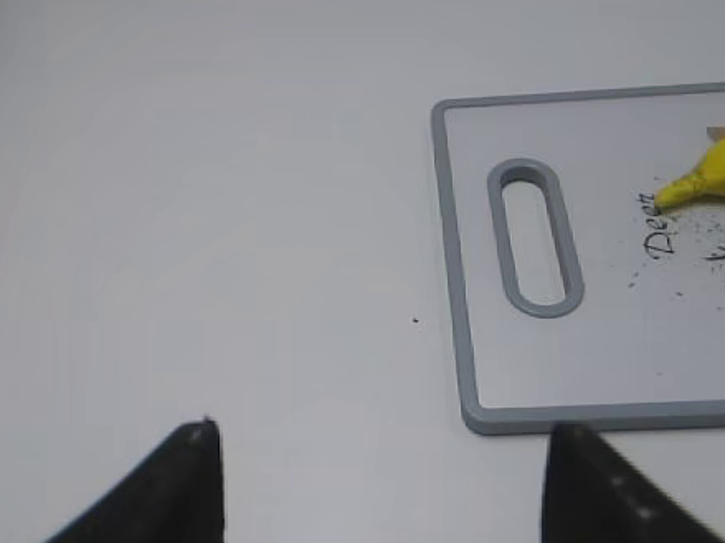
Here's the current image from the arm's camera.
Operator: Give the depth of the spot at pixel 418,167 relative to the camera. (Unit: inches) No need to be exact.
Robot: 19
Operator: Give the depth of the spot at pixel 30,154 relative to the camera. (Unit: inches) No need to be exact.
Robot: 20
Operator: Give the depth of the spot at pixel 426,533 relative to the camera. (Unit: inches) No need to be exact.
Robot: 13
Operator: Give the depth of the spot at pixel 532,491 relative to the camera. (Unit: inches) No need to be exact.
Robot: 14
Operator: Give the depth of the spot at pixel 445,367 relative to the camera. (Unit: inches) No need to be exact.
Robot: 15
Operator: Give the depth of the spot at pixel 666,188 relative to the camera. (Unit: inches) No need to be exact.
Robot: 17
